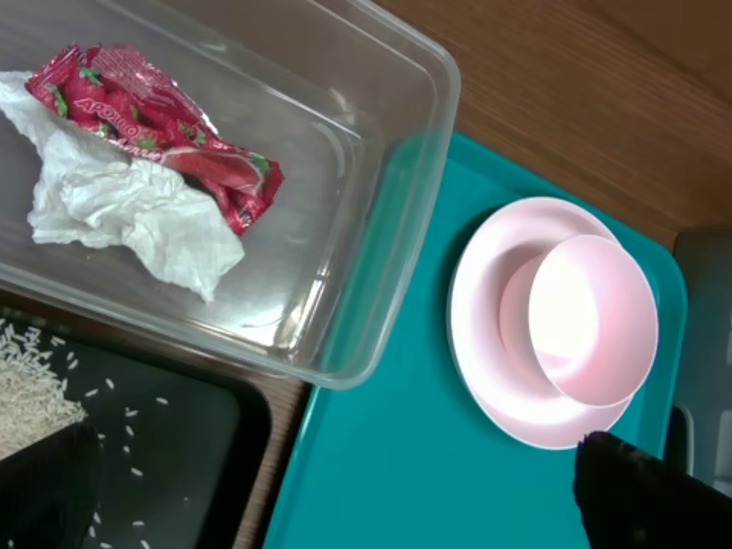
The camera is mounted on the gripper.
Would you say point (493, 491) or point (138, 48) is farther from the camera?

Point (493, 491)

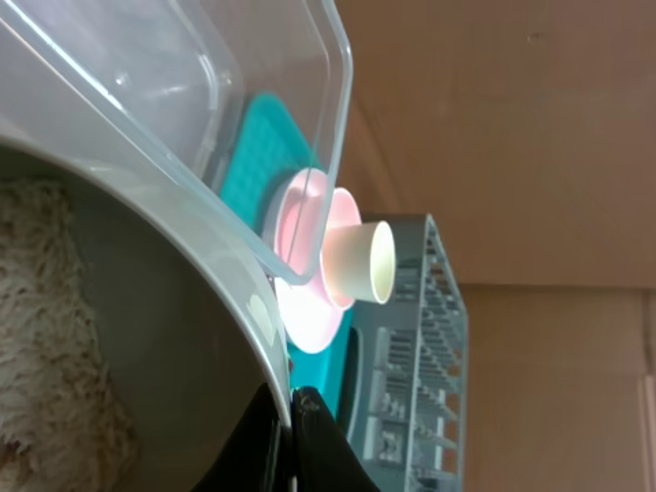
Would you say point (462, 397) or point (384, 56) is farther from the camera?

Point (462, 397)

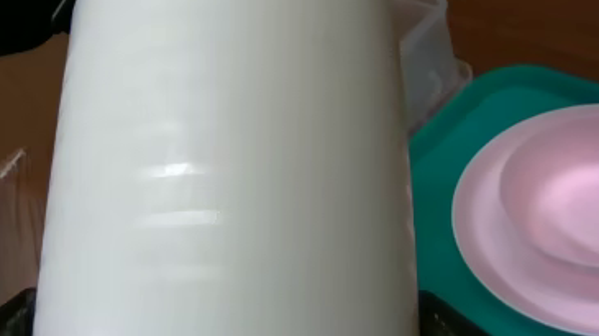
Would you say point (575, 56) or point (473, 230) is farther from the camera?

Point (575, 56)

